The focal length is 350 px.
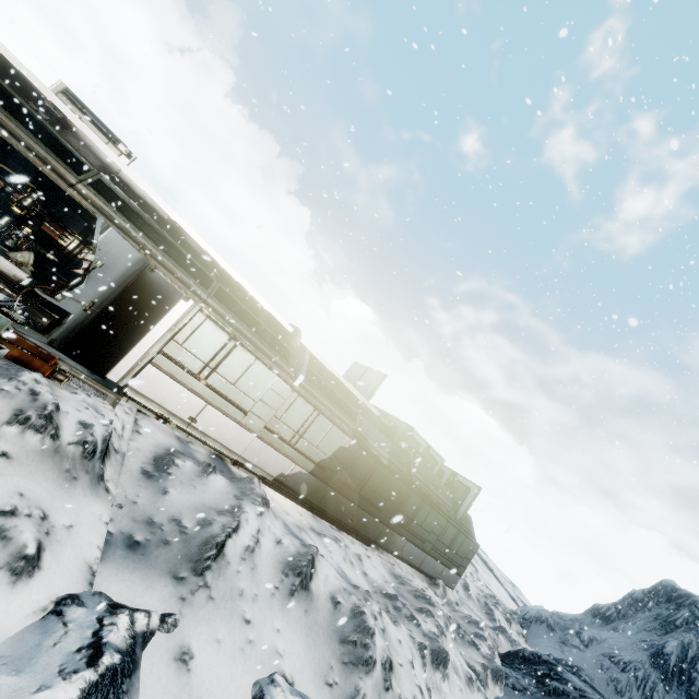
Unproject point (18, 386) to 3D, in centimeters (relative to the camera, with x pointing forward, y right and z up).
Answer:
(504, -478, -53)

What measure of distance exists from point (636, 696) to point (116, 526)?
104 feet

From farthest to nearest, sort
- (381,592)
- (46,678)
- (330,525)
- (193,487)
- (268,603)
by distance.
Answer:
1. (330,525)
2. (381,592)
3. (193,487)
4. (268,603)
5. (46,678)

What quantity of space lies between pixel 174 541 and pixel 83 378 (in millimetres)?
4107

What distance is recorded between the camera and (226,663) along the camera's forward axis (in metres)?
4.84

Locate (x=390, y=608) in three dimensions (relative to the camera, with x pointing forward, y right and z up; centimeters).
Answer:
(991, 116, -736)

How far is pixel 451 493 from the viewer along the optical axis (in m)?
18.5

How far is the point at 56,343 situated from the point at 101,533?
4.60 m

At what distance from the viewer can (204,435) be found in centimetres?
966

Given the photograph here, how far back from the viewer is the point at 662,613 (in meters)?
26.3

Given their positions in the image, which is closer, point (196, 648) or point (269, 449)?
point (196, 648)

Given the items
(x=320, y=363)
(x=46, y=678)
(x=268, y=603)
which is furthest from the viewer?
(x=320, y=363)

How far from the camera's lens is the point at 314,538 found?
32.0 ft

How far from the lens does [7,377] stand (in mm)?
5066

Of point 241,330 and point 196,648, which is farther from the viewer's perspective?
point 241,330

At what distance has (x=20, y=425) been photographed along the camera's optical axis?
189 inches

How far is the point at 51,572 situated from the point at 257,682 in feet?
10.3

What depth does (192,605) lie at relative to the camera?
5.12m

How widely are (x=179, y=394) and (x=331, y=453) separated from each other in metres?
5.38

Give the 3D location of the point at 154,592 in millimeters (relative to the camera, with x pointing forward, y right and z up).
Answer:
(4910, -2739, -3414)

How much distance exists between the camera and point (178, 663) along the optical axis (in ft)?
14.3

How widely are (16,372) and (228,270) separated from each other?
7.61 meters

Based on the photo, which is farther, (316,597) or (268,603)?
(316,597)
